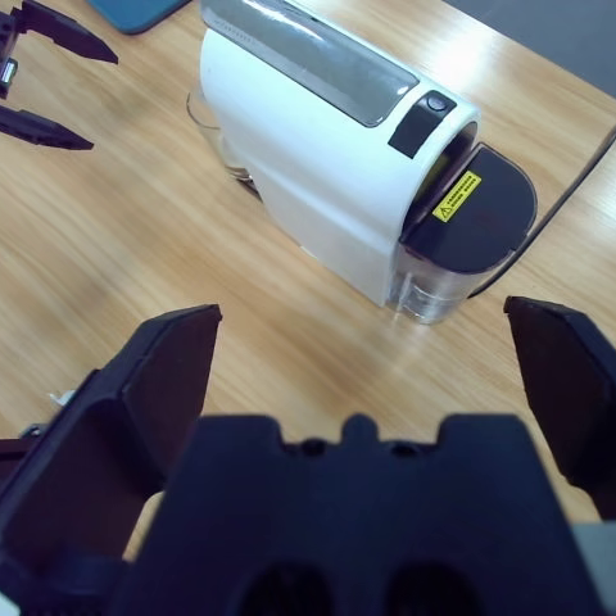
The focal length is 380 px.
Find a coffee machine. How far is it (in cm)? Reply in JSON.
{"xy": [324, 123], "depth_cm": 24.9}
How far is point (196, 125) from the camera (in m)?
0.501
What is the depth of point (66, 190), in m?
0.481
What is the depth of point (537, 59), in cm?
51.5
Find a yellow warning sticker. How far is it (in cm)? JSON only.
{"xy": [456, 195], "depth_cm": 28.1}
